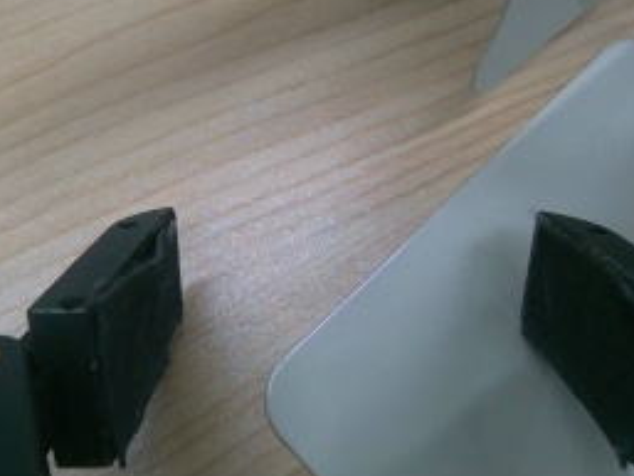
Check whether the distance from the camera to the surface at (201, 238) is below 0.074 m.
nope
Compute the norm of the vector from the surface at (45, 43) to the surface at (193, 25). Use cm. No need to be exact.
approx. 4 cm
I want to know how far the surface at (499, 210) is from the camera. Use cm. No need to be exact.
approx. 12 cm
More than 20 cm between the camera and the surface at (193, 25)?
nope
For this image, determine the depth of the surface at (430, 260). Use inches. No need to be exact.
approx. 5 in
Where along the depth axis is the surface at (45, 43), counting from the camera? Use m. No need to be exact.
approx. 0.14 m
